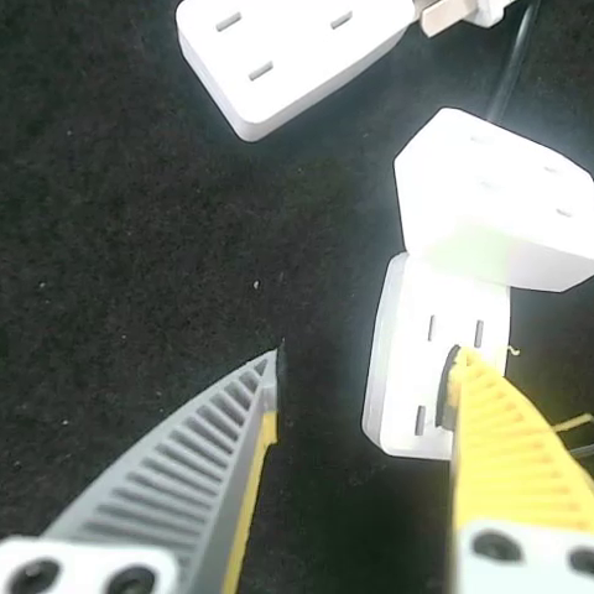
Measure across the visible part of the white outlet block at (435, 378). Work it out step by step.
True size ≈ 4.3 cm
Endpoints: (424, 456), (450, 275)
Size in pixels = sqrt((450 - 424)^2 + (456 - 275)^2) = 183 px
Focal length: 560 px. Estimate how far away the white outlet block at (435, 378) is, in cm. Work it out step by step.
Depth = focal length * true size / size in pixels = 560 * 4.3 / 183 = 13.2 cm
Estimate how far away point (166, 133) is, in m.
0.143
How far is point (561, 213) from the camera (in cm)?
12.5
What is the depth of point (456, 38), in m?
0.154
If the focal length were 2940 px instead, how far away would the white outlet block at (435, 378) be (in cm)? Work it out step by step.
Depth = focal length * true size / size in pixels = 2940 * 4.3 / 183 = 69.1 cm
